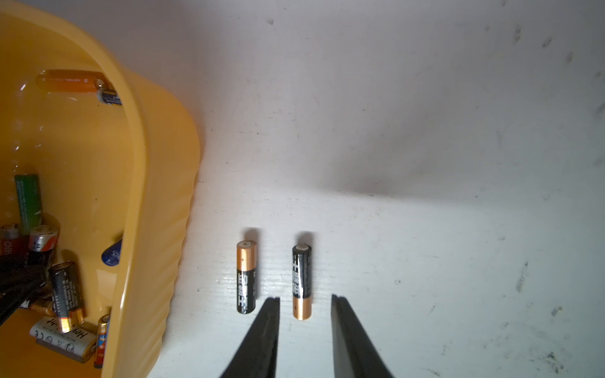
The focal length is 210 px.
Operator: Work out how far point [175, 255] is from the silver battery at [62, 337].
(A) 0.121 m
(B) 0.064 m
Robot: (A) 0.121 m
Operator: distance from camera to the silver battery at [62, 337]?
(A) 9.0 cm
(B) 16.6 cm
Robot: (B) 16.6 cm
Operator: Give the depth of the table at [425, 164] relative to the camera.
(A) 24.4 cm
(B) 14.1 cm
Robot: (B) 14.1 cm
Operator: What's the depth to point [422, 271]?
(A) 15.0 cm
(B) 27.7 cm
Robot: (A) 15.0 cm
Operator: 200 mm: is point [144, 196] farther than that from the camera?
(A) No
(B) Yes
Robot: (A) No
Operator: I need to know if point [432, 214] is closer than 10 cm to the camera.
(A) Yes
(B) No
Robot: (B) No
